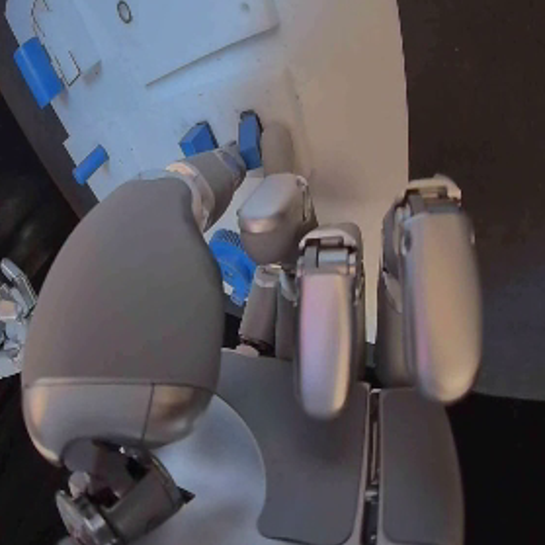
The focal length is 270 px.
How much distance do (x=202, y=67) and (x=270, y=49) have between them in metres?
0.04

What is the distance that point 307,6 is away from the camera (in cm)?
8.4

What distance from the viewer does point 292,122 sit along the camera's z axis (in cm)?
12.4

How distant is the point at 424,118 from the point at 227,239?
0.16 m

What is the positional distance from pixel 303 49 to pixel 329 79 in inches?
0.61

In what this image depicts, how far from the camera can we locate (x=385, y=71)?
0.09m

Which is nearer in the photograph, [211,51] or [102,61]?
[211,51]

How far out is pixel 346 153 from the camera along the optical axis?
5.03 inches

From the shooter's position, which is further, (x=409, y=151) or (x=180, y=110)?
(x=180, y=110)

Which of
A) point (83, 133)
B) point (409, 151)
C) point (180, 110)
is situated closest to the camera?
point (409, 151)

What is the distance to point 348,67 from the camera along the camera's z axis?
9.7 cm

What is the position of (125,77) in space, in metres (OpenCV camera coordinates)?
(-0.105, -0.111, 0.148)

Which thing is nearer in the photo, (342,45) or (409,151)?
(342,45)

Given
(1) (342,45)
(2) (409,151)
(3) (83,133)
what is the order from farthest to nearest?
(3) (83,133) > (2) (409,151) > (1) (342,45)

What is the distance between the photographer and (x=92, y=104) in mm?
188

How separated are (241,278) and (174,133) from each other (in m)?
0.11

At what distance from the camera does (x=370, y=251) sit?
169 mm

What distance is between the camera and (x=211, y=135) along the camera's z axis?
144mm

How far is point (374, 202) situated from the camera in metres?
0.14

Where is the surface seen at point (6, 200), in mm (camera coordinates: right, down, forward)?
(-1322, -215, 871)

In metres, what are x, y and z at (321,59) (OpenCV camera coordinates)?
(0.024, -0.072, 0.099)

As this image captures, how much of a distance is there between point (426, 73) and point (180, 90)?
13.3 cm

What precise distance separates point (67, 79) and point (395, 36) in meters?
0.24
